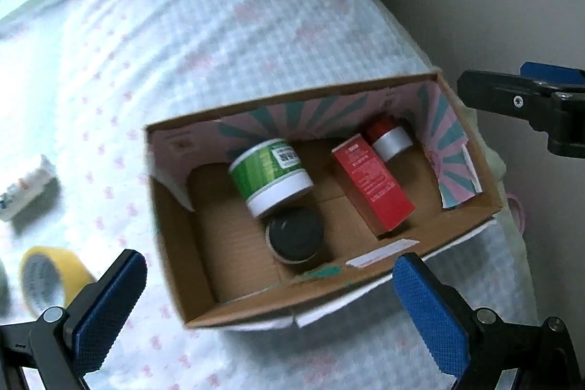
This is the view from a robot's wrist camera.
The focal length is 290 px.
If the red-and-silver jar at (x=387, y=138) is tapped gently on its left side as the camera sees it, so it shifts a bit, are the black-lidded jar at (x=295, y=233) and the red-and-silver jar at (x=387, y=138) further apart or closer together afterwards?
Further apart.
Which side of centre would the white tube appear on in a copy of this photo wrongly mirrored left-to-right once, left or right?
Right.
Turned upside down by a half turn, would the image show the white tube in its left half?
No.
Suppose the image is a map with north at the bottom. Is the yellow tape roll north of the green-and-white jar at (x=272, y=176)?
Yes.
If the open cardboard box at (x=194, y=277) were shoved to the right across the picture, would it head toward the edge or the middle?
The middle.
